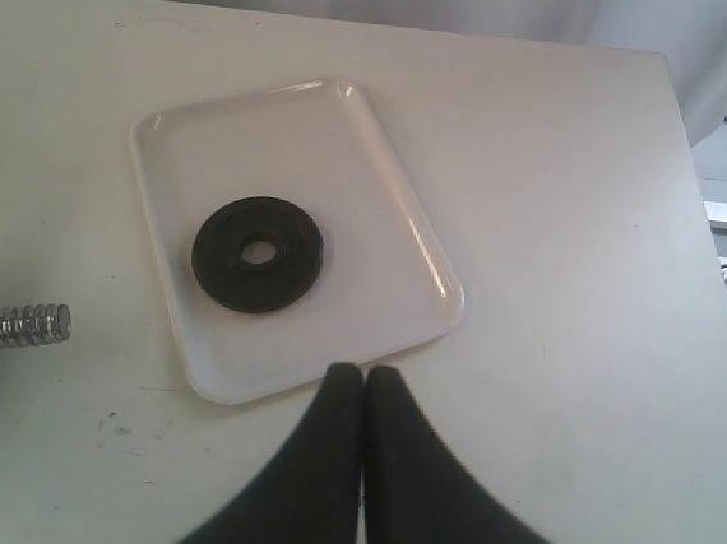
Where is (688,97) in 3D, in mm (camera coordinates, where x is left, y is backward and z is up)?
(-360, -695, 194)

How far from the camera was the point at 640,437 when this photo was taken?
0.42m

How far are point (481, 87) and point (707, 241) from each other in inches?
9.42

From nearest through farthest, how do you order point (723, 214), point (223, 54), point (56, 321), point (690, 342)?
point (56, 321) → point (690, 342) → point (223, 54) → point (723, 214)

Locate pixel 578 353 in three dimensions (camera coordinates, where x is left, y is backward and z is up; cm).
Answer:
(-15.4, -45.5, -5.8)

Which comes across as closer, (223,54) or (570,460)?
(570,460)

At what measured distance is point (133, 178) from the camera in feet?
1.69

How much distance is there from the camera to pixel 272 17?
2.076 ft

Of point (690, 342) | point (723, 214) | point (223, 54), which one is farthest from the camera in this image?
point (723, 214)

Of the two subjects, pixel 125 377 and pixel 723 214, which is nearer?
pixel 125 377

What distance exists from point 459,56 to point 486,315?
28.7 cm

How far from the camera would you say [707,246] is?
1.674 ft

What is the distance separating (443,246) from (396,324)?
8.0 centimetres

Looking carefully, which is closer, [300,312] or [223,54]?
[300,312]

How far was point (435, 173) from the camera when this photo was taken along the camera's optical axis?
0.54 meters

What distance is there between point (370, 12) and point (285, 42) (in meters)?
0.10

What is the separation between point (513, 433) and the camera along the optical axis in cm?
42.2

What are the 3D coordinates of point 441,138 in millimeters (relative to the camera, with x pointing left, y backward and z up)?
(-70, -557, 120)

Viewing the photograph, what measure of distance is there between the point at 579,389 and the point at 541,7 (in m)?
0.39

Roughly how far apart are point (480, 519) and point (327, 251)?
42.2 centimetres

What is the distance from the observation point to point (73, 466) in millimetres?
398

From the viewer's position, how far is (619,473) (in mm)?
413

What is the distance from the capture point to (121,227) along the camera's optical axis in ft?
1.61
